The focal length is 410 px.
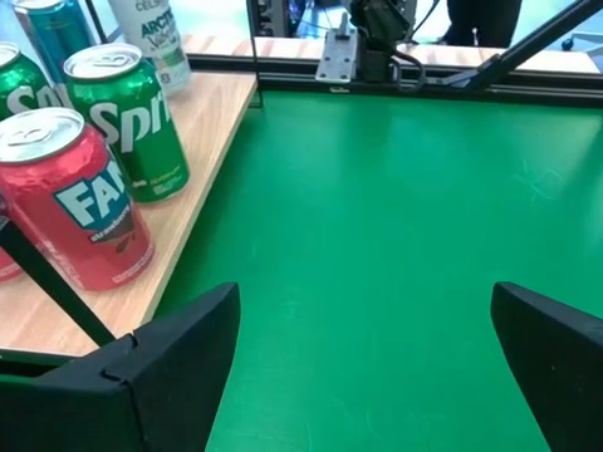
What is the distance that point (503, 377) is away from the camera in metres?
0.30

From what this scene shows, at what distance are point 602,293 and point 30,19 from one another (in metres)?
0.56

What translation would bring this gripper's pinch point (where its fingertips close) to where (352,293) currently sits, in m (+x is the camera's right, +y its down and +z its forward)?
(0.028, 0.039, 0.250)

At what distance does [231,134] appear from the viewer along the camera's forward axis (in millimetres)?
467

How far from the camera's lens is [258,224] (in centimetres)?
42.4

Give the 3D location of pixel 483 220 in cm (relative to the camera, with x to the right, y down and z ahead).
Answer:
(18.8, -0.6, 40.8)

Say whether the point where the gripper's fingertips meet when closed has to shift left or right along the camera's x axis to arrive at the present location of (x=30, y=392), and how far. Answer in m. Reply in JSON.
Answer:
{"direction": "left", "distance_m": 0.046}

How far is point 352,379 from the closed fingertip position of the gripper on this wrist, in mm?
222

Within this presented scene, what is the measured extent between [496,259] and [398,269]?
0.315 feet

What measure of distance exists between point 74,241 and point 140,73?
0.13 m

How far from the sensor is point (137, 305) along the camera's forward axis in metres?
0.31

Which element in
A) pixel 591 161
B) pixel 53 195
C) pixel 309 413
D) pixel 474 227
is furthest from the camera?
pixel 591 161

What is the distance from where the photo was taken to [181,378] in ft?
0.25

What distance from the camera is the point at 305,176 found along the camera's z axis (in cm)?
46.9

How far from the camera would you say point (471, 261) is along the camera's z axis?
0.37 metres

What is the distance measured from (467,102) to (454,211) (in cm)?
22.9

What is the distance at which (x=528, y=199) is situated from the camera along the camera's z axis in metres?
0.43

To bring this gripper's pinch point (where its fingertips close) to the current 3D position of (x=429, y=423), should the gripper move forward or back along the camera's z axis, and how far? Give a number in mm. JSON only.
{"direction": "forward", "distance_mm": 173}

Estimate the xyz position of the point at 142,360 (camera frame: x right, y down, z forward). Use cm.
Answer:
(-2.5, 2.1, 6.6)

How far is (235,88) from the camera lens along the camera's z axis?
20.97 inches

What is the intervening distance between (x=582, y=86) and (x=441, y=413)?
518 millimetres

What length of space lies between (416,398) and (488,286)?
4.97 inches

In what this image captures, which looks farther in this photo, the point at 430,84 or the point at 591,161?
the point at 430,84

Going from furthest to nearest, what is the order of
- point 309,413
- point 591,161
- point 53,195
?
point 591,161 → point 309,413 → point 53,195

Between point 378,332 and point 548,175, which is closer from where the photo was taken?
point 378,332

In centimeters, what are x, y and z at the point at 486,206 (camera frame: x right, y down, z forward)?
(19.9, -2.1, 42.2)
